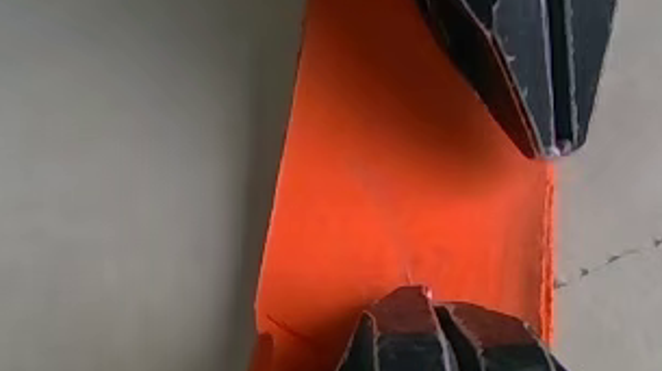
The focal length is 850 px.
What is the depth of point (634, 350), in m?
0.110
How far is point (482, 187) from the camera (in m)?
0.117
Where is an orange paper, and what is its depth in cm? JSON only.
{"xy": [406, 187], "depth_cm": 11.7}
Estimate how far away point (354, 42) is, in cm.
12.6
